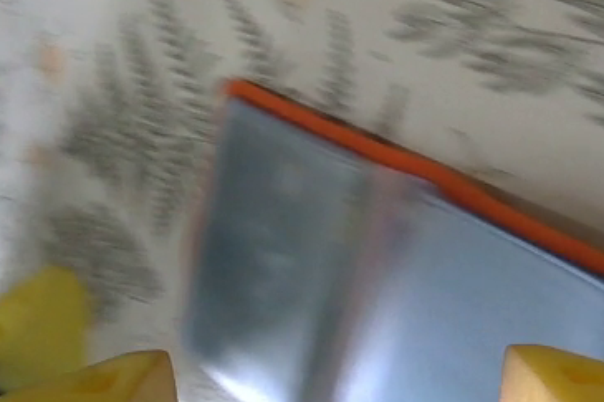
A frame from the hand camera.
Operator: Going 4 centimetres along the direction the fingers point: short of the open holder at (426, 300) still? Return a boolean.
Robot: True
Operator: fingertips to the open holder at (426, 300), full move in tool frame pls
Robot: 2.4 centimetres right, 4.0 centimetres down, 6.6 centimetres forward
